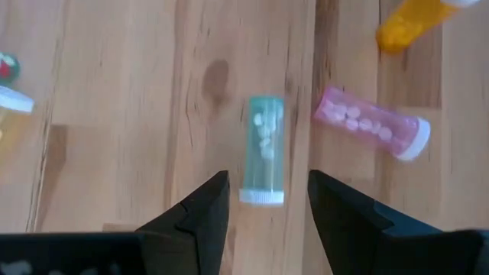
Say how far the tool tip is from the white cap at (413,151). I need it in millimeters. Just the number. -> 90
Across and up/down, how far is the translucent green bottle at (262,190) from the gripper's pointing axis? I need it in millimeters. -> left by 3; down by 29
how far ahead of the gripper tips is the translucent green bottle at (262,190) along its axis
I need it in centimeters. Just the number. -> 3.6
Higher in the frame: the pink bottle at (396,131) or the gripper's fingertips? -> the pink bottle at (396,131)
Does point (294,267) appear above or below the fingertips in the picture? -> below
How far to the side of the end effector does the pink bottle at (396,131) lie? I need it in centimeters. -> right by 8.3
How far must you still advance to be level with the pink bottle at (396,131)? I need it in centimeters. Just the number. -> 5.3
